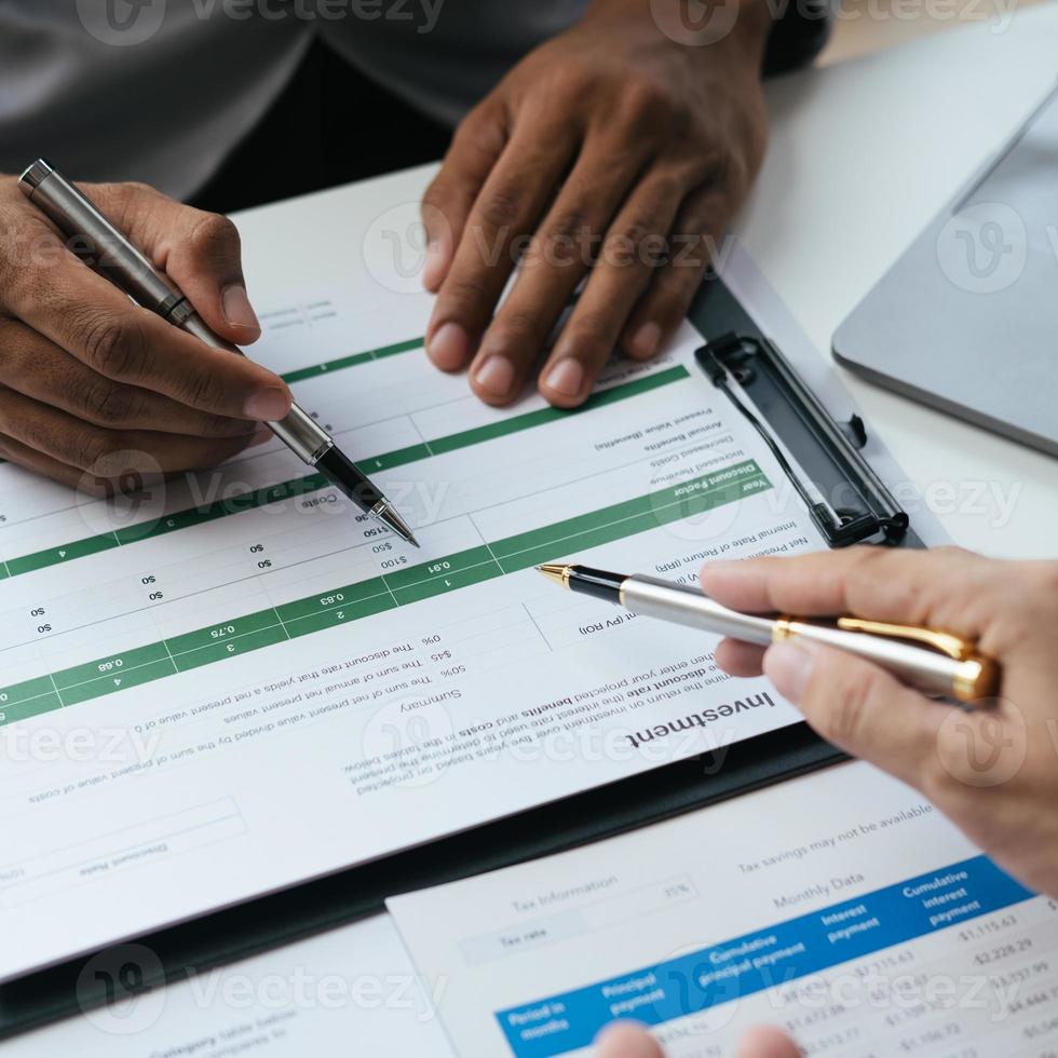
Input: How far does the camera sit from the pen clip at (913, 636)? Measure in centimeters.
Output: Approx. 45.5 cm
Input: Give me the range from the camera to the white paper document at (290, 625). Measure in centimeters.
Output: Approx. 53.4 cm
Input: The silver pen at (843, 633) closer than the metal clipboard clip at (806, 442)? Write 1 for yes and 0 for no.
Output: 1
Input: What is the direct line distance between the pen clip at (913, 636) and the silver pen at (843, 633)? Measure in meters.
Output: Approx. 0.019 m
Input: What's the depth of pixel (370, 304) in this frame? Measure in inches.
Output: Approx. 24.9 in
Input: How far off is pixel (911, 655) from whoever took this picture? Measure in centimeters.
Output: Approx. 45.2 cm
